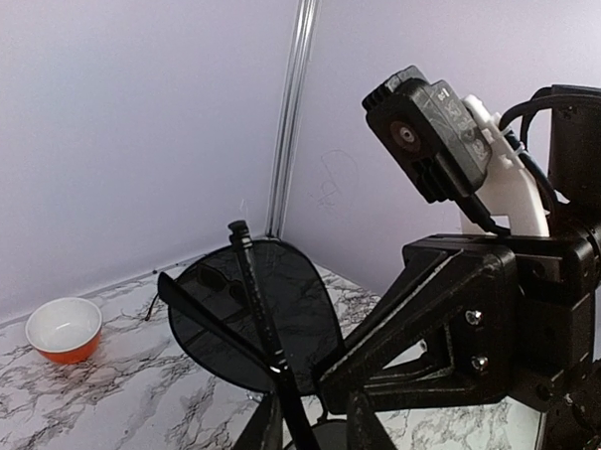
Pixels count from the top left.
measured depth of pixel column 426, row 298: 115 millimetres
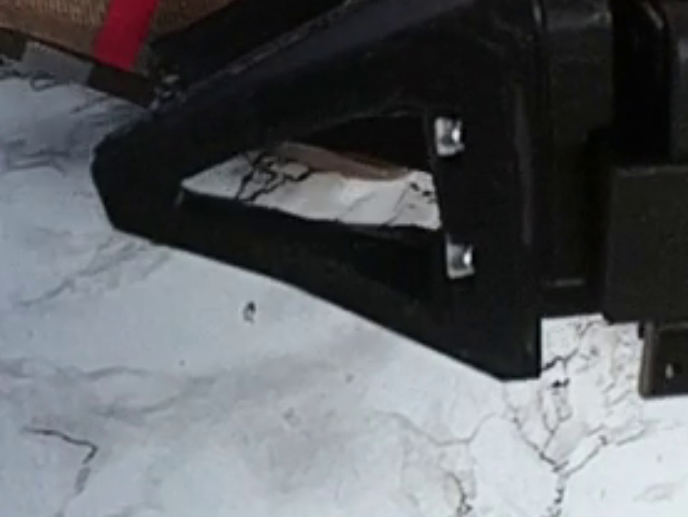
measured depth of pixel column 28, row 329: 181 millimetres
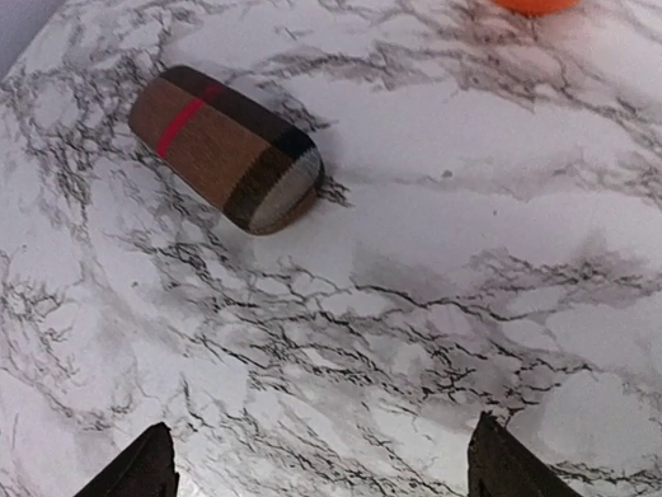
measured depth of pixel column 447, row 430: 184 millimetres
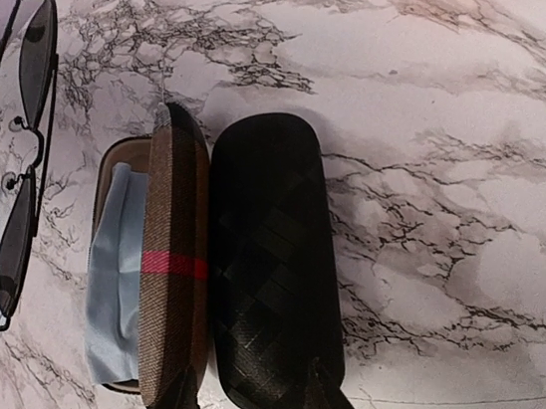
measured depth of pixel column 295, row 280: 149 millimetres
